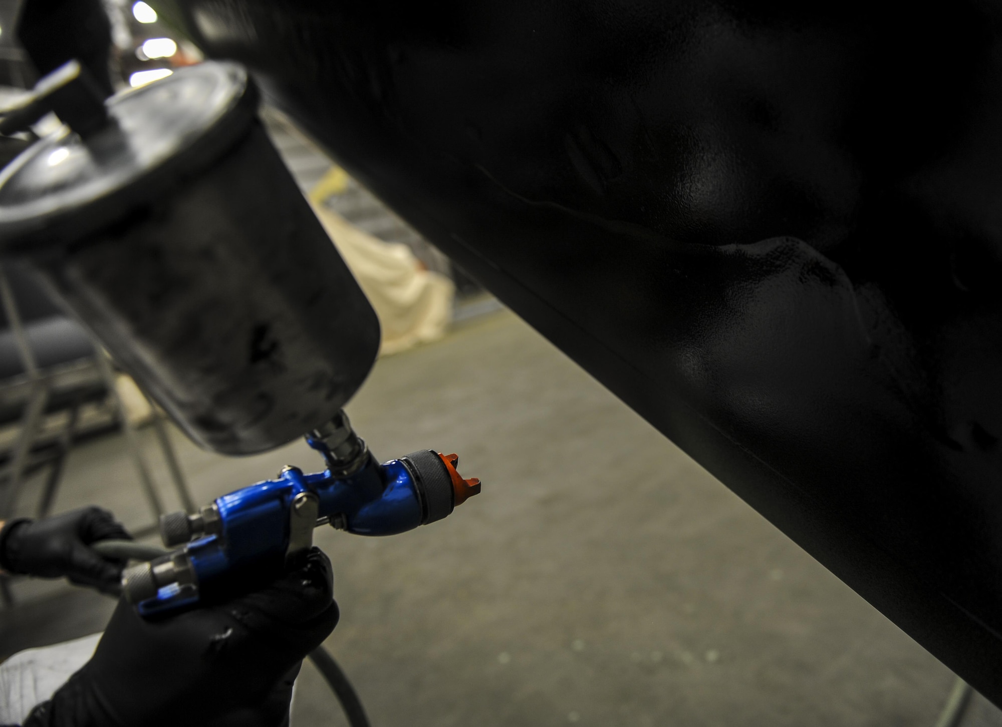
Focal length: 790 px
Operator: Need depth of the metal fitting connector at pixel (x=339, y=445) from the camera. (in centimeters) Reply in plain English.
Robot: Measured from the camera, the metal fitting connector at pixel (x=339, y=445) is 34 cm away.
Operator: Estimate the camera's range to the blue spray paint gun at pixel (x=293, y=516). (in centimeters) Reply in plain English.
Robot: The blue spray paint gun at pixel (x=293, y=516) appears at a camera distance of 34 cm.
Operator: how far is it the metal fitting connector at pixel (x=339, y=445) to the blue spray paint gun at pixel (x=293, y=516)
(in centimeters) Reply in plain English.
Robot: The distance separating the metal fitting connector at pixel (x=339, y=445) and the blue spray paint gun at pixel (x=293, y=516) is roughly 4 cm.
